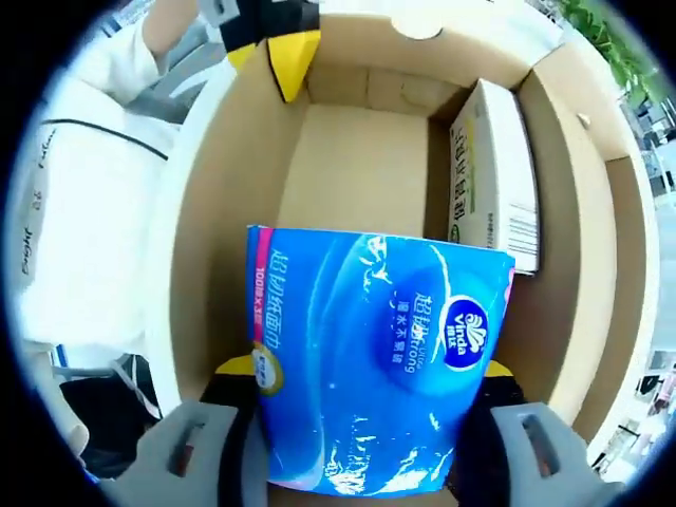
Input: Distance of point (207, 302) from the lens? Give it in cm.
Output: 8.5
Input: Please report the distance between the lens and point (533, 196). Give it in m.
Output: 0.083
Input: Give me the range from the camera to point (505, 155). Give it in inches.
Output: 3.4
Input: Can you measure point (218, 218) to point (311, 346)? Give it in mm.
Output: 72
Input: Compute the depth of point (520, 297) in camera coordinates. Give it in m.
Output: 0.091
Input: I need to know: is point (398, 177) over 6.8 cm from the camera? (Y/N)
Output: Y
